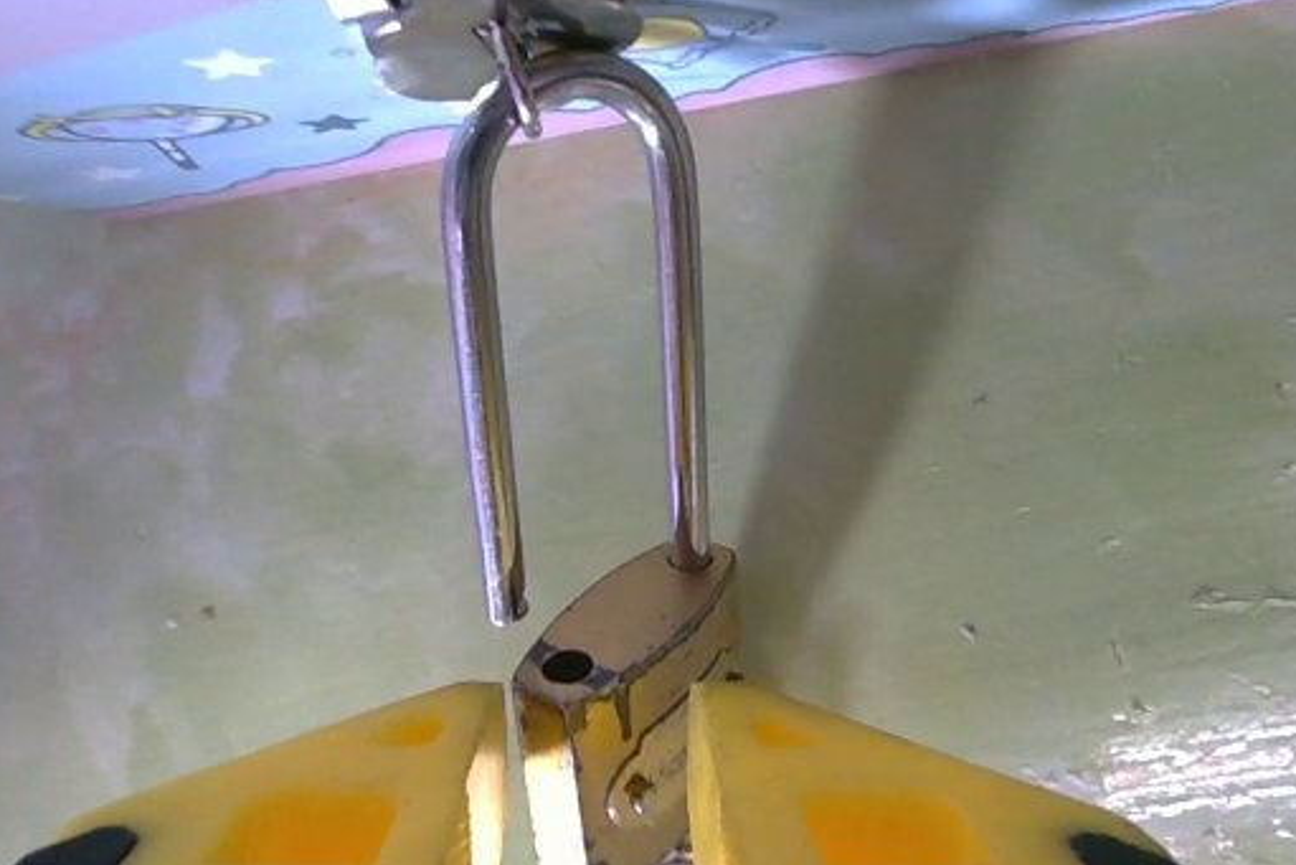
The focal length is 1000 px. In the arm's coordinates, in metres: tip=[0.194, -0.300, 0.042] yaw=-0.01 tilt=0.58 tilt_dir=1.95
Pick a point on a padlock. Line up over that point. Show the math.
Padlock: at (602, 683)
Where the gripper would land: (594, 670)
Error right in the picture: about 0.002 m
Error up in the picture: about -0.001 m
Picture right, in the arm's axes = (cos(yaw), sin(yaw)) = (cos(-0.01), sin(-0.01)) = (1.000, -0.010)
Picture up, in the arm's axes = (-sin(yaw), cos(yaw)) = (0.010, 1.000)
Move = error right * picture right + error up * picture up = 0.002 * (1.000, -0.010) + (-0.001) * (0.010, 1.000) = (0.002, -0.001) m
New position = tip + move = (0.194, -0.300) + (0.002, -0.001) = (0.196, -0.301) m
Length of the move = sqrt(0.002^2 + (-0.001)^2) = 0.002 m
Lined up before moving (within 0.02 m)? 0.002 < 0.02, so yes
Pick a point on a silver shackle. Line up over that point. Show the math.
Silver shackle: at (559, 79)
Where the gripper would land: (594, 670)
Error right in the picture: about -0.001 m
Error up in the picture: about 0.054 m
Picture right, in the arm's axes = (cos(yaw), sin(yaw)) = (cos(-0.01), sin(-0.01)) = (1.000, -0.010)
Picture up, in the arm's axes = (-sin(yaw), cos(yaw)) = (0.010, 1.000)
Move = error right * picture right + error up * picture up = -0.001 * (1.000, -0.010) + 0.054 * (0.010, 1.000) = (0.000, 0.054) m
New position = tip + move = (0.194, -0.300) + (0.000, 0.054) = (0.194, -0.246) m
Length of the move = sqrt(0.000^2 + 0.054^2) = 0.054 m
Lined up before moving (within 0.02 m)? 0.054 >= 0.02, so no
